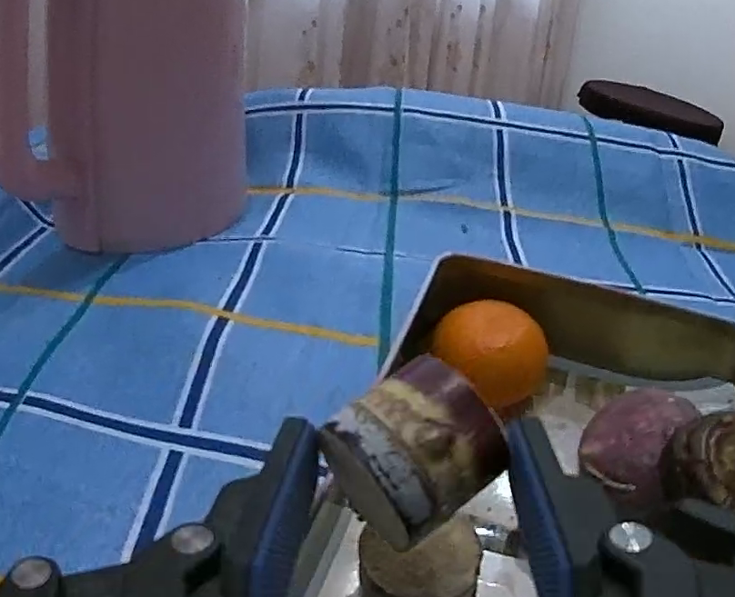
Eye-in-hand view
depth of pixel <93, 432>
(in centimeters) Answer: Around 19.1 cm
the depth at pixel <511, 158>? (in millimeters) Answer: Around 395 mm
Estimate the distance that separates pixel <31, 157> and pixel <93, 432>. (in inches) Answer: Around 5.8 in
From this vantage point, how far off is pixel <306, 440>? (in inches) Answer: Around 4.3 in
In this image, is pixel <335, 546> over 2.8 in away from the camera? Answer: Yes
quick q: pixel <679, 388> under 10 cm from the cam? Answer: No
